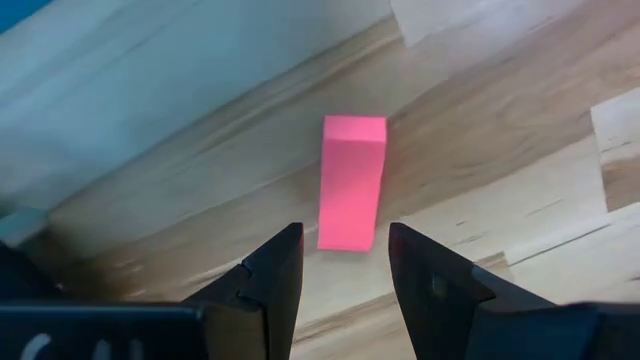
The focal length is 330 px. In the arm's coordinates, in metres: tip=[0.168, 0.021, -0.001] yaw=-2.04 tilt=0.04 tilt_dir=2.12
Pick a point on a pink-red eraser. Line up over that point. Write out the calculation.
Pink-red eraser: pixel (352, 182)
Spot straight below the gripper: (350, 221)
Offset right in the image ≈ 0.000 m
Offset up in the image ≈ 0.016 m
Image right, in the arm's axes = (cos(yaw), sin(yaw)) = (cos(-2.04), sin(-2.04)) = (-0.452, -0.892)
Image up, in the arm's axes = (-sin(yaw), cos(yaw)) = (0.892, -0.452)
Move = offset right × image right + offset up × image up = 0.000 × (-0.452, -0.892) + 0.016 × (0.892, -0.452) = (0.014, -0.007) m
Target = tip + move = (0.168, 0.021) + (0.014, -0.007) = (0.182, 0.014) m
Distance to move = √(0.014² + (-0.007)²) = 0.016 m
Lined up to begin with (within 0.02 m)? 0.016 < 0.02, so yes
